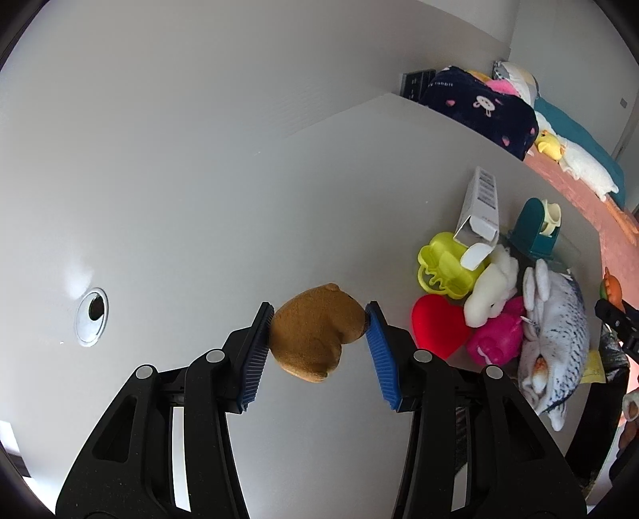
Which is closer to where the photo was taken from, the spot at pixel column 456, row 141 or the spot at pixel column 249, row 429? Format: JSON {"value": "spot at pixel column 249, row 429"}
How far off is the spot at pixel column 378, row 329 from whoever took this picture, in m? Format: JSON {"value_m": 0.096}
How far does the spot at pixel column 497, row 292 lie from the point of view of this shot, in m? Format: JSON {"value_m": 0.120}
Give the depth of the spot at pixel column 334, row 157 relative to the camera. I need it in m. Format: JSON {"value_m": 0.271}
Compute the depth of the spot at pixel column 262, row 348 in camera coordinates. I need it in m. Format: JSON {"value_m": 0.097}
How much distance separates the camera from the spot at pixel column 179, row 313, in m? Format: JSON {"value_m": 0.171}
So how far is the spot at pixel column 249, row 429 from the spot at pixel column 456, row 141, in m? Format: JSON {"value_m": 0.422}
